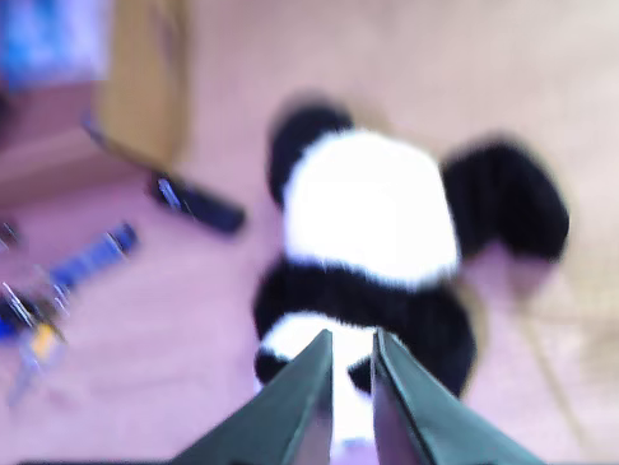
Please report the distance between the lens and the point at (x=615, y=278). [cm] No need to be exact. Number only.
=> 27
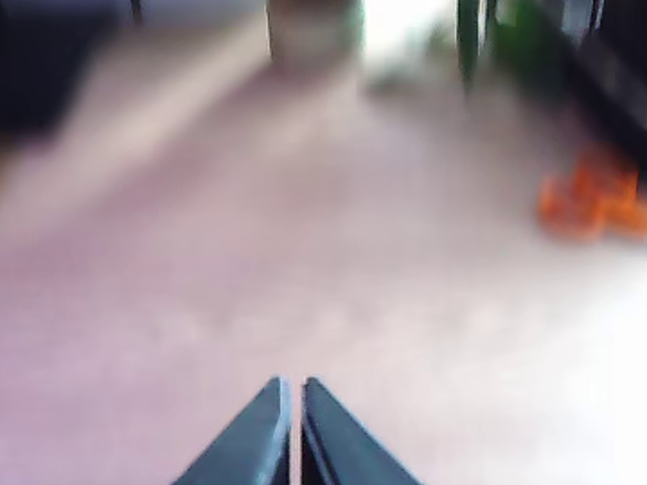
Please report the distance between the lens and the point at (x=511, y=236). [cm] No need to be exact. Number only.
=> 42
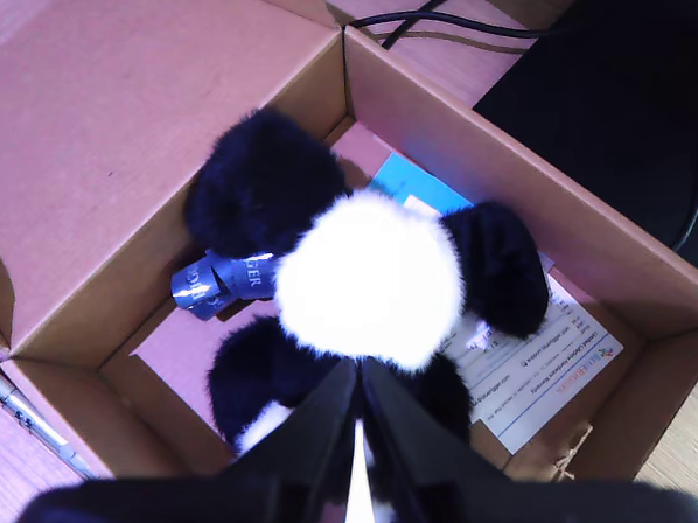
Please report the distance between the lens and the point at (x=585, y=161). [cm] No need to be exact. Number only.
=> 29
